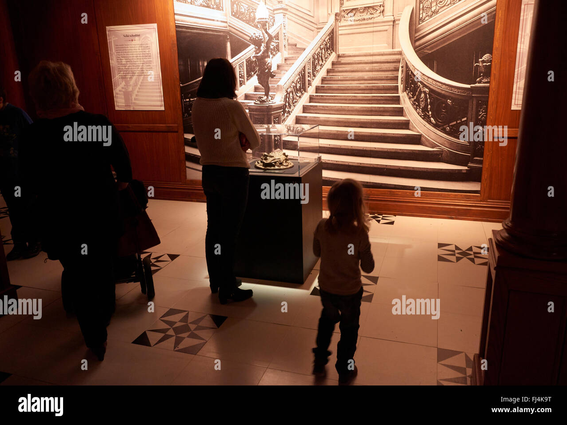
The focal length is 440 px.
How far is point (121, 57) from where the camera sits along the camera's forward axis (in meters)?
5.84

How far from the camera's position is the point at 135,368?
2.42 meters

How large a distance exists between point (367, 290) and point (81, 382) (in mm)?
1969

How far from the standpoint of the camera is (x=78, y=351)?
102 inches

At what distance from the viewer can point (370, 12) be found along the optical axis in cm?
481

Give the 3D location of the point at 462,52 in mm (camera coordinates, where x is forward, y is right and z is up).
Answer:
(4514, 1841, 1647)

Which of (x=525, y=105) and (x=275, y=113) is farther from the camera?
(x=275, y=113)

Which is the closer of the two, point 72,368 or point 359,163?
point 72,368

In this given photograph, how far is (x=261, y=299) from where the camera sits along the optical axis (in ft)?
10.4

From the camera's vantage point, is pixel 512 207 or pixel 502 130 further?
pixel 502 130

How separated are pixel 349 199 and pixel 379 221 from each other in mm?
3050

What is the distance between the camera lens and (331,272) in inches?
81.3

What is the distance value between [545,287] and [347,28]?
411 cm

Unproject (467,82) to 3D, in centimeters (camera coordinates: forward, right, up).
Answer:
(457, 192, 136)

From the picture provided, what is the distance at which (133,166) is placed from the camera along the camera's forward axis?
6.22 meters

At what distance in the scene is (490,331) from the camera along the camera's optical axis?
69.4 inches

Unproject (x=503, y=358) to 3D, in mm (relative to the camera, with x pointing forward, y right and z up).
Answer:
(1761, 883, -585)

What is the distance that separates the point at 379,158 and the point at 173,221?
2524 millimetres

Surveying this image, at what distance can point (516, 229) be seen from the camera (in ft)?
5.43

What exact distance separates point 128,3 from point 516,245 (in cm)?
564

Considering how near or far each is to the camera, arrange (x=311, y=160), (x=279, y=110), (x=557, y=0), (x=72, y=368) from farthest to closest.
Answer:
(x=279, y=110) > (x=311, y=160) > (x=72, y=368) > (x=557, y=0)

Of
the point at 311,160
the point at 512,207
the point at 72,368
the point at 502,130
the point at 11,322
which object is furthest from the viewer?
the point at 502,130
